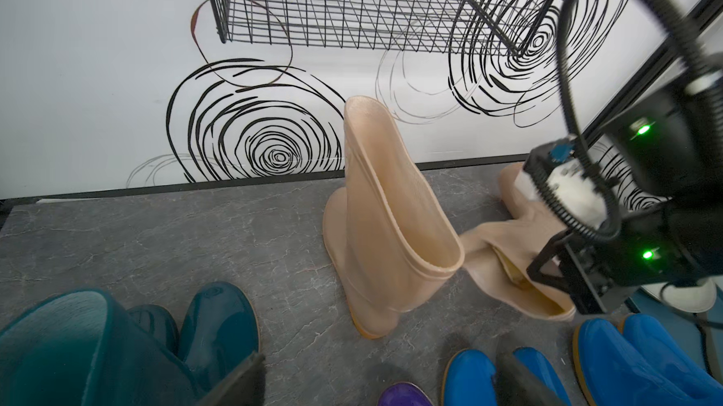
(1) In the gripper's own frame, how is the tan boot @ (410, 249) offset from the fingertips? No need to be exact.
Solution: right 0.02 meters, down 0.02 meters, forward 0.09 meters
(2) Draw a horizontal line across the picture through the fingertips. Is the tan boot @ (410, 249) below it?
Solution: nope
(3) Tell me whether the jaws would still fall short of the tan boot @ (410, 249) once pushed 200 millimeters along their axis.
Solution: nope
